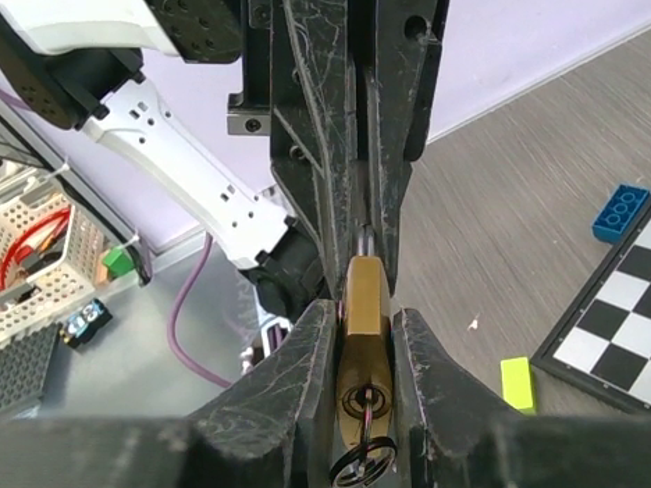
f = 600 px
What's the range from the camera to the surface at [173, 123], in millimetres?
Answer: 554 mm.
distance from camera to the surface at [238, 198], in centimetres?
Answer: 57.6 cm.
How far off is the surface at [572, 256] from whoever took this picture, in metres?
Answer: 0.601 m.
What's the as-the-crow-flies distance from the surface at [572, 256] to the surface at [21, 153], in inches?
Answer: 27.3 in.
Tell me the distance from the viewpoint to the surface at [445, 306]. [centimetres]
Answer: 63.5 cm.
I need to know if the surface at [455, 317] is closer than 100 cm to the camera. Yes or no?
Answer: Yes.
